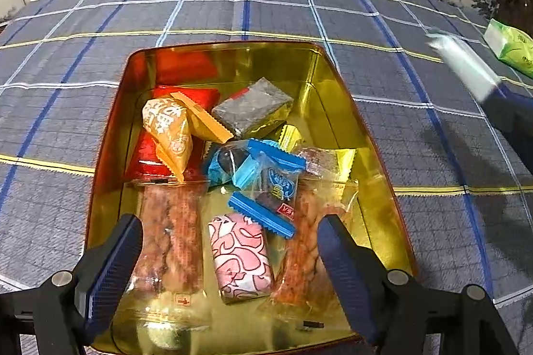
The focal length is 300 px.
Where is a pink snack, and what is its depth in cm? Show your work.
Location: (238, 247)
Edge pixels: (214, 261), (266, 250)
Size in the image = √((266 − 214)² + (261 − 250)²) = 53 px
Actual size ≈ 3.0 cm
Depth = focal length × actual size / size in the image = 300 × 3.0 / 53 = 17.0 cm
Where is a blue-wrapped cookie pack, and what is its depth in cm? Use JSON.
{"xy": [268, 197], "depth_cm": 16.4}
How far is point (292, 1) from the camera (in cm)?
42.9
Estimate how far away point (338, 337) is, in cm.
13.9
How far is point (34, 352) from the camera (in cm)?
12.7
